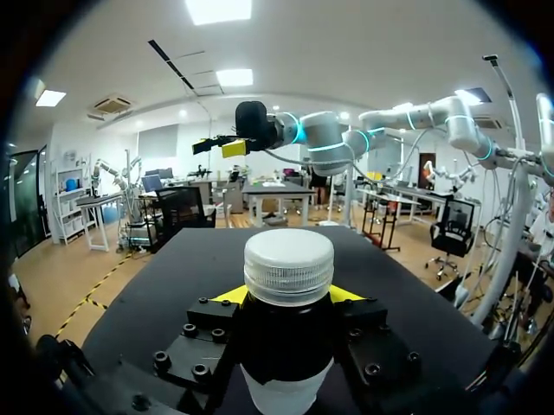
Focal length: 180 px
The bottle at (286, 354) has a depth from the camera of seven centimetres.
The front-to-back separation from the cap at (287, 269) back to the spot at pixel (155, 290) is twenty-two centimetres.
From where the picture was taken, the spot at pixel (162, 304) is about twenty-six centimetres away.
